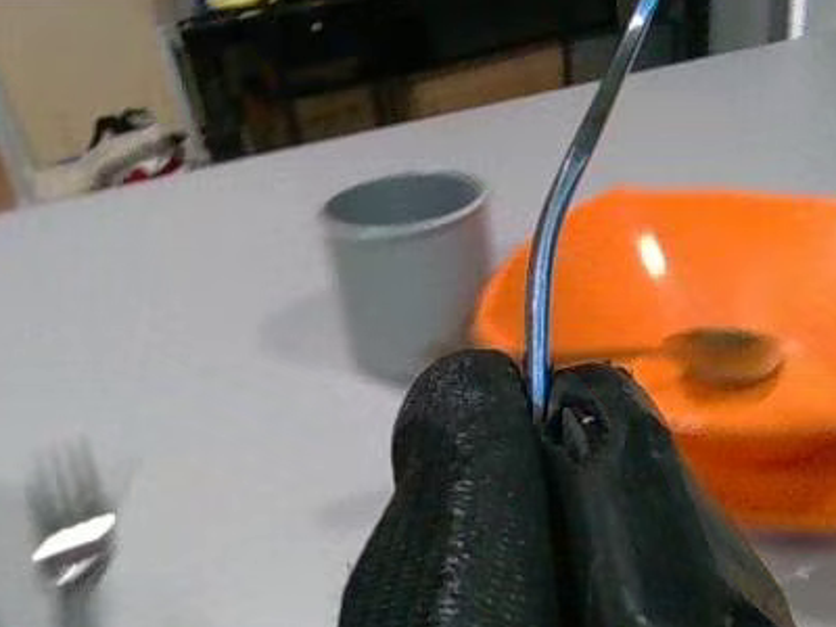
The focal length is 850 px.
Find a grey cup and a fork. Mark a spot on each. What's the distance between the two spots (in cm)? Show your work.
Grey cup: pixel (408, 235), depth ≈ 33.3 cm
Fork: pixel (74, 517), depth ≈ 31.4 cm
Difference across the image ≈ 16.2 cm
Depth difference = 33.3 - 31.4 = 1.9 cm
Total distance = √(difference across the image² + depth difference²) = √(16.2² + 1.9²) = 16.3 cm
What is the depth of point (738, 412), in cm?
31.3
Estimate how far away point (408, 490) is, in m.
0.07
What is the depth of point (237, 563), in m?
0.29
